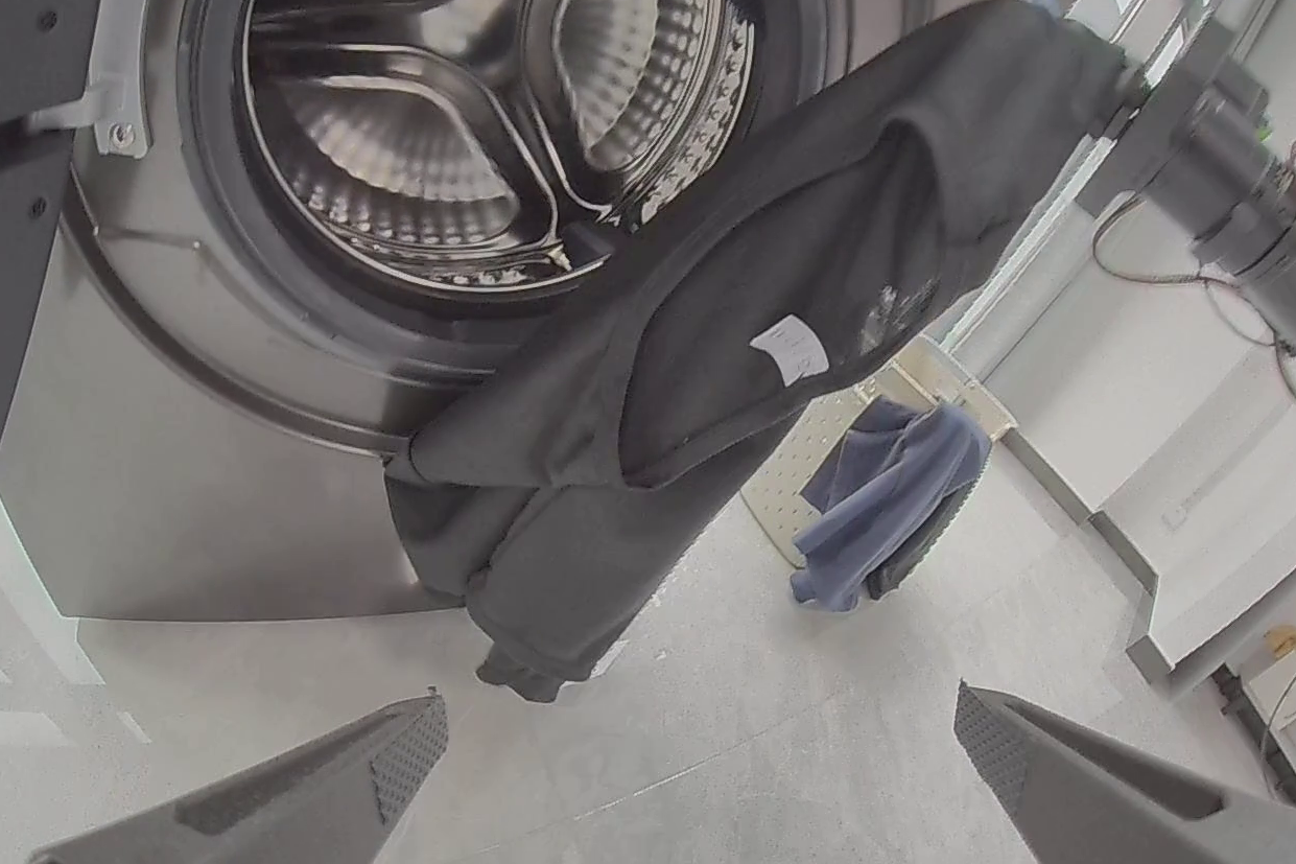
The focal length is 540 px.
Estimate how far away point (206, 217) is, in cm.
18.7
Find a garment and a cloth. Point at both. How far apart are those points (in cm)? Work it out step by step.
Garment: at (548, 498), depth ≈ 30.2 cm
Cloth: at (896, 465), depth ≈ 67.3 cm
Offset in the image plane ≈ 34.6 cm
Depth offset = 67.3 − 30.2 = 37.1 cm
Straight-line distance = √(offset in the image plane² + depth offset²) = √(34.6² + 37.1²) = 50.7 cm
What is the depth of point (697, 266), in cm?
22.2
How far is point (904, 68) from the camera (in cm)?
17.4
